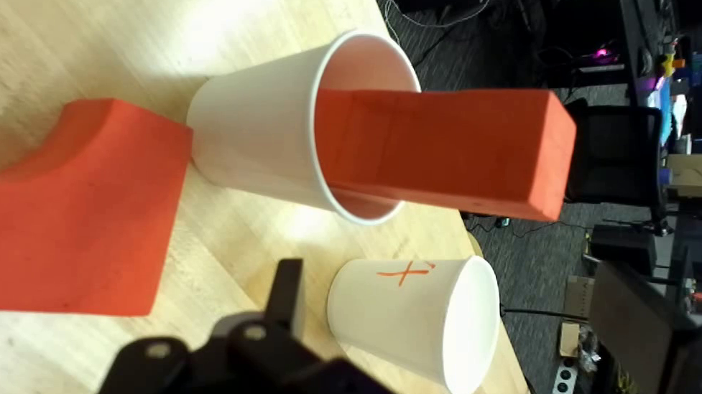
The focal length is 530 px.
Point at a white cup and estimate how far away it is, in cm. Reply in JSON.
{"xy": [412, 308], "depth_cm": 30.0}
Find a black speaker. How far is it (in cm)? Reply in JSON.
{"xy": [622, 244], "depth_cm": 466.8}
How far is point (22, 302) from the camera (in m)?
0.165
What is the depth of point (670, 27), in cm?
263.3
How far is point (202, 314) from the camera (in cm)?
26.6
